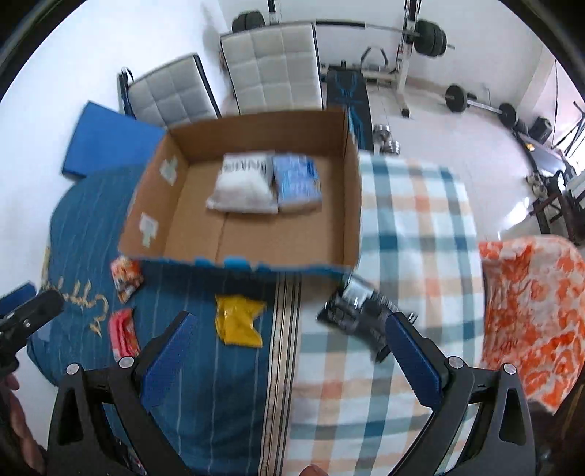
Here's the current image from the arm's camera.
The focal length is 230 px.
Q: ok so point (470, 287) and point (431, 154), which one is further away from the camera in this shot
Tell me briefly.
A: Point (431, 154) is further away.
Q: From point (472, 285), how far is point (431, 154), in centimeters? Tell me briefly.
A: About 123.2 centimetres apart.
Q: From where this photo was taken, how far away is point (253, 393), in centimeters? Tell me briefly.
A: Looks like 29.1 centimetres.
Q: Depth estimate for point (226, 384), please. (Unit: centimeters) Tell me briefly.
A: Roughly 29.9 centimetres.
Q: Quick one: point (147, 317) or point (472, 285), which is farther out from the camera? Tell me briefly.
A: That would be point (147, 317).
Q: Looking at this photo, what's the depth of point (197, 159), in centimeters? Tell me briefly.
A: Around 44.4 centimetres.
